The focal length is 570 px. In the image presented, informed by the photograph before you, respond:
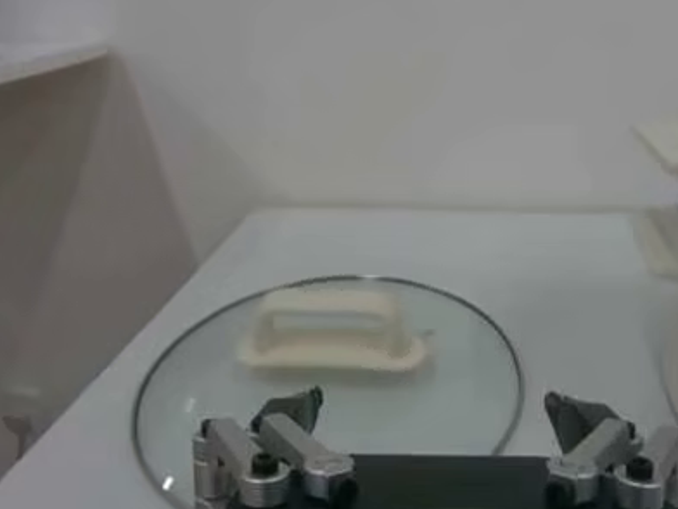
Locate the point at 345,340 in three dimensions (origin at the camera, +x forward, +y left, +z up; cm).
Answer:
(40.4, -0.6, -6.0)

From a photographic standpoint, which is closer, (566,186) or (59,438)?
(59,438)

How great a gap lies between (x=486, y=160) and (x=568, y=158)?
94 millimetres

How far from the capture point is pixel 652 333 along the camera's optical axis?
0.43 metres

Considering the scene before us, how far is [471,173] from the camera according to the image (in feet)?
2.20

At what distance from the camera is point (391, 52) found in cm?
63.8

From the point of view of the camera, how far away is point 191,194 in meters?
0.79

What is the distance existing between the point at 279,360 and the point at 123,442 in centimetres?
11.3

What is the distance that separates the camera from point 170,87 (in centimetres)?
72.6

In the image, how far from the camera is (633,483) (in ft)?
0.45

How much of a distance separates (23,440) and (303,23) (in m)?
0.91

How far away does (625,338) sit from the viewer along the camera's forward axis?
43.0cm

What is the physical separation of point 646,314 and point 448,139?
30.8cm

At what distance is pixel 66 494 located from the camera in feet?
1.20

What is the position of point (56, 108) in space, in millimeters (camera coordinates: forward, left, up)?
(777, 356, 186)

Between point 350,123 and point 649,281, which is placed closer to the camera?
point 649,281

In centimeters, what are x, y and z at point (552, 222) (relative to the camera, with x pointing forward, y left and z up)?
(61.9, -24.2, 3.6)

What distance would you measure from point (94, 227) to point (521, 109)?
0.60 meters

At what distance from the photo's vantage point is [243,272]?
1.959 ft

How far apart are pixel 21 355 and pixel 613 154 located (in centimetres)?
95.5

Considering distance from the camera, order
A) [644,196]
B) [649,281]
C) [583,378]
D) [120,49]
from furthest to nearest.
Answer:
[120,49], [644,196], [649,281], [583,378]

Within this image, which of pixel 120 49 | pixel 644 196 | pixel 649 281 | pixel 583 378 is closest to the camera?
pixel 583 378

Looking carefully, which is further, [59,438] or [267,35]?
[267,35]
